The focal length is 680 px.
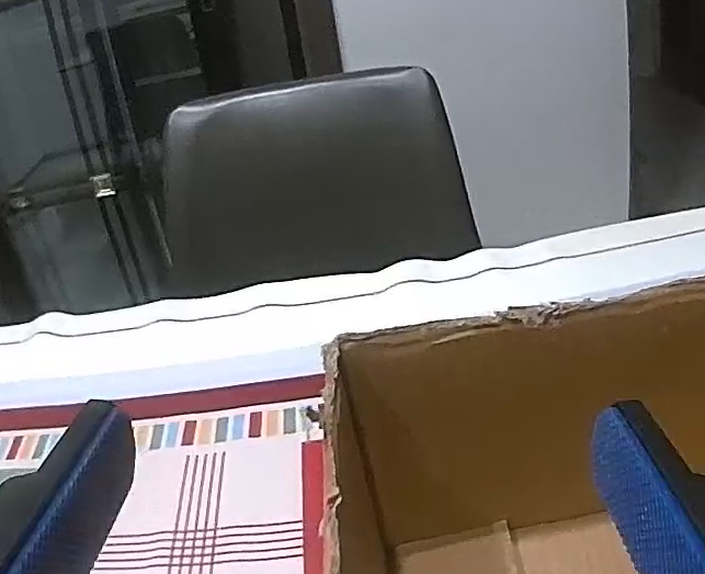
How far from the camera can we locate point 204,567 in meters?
0.363

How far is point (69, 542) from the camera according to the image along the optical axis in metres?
0.086

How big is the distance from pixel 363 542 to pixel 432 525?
0.096 metres

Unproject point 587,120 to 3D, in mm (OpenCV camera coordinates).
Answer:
(492, -343, 1323)

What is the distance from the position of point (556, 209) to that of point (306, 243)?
77.2cm

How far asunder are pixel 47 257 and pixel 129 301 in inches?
9.46

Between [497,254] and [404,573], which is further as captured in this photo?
[497,254]

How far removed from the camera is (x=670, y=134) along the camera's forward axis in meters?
2.593

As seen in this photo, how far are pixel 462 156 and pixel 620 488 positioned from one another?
4.252ft

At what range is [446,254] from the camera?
2.805 feet

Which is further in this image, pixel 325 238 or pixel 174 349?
pixel 325 238

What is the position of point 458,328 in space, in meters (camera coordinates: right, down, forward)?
(0.043, 0.017, 0.275)

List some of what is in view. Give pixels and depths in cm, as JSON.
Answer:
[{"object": "multicoloured patchwork-print cloth", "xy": [196, 536], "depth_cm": 38.4}]

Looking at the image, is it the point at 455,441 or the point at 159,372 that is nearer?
the point at 455,441

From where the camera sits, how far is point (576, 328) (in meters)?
0.273

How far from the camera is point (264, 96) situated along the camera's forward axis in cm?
83.9

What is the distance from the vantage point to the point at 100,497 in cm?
9.8

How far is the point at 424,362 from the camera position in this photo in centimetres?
28.1
